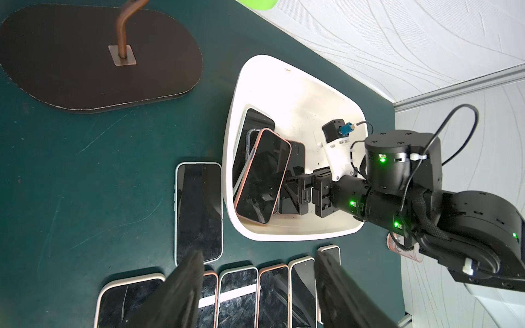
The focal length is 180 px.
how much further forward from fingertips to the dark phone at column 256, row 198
approximately 18.0 cm
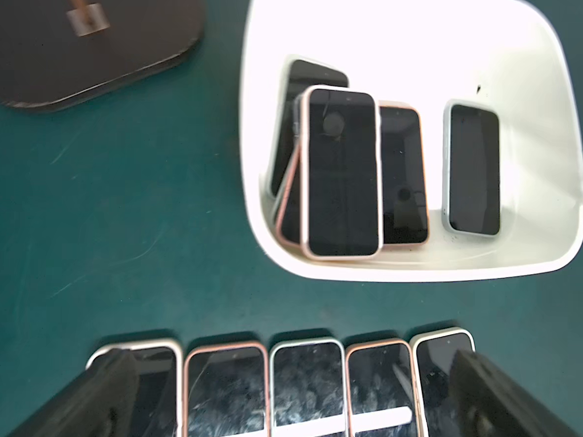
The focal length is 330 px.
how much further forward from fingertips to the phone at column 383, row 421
approximately 12.9 cm
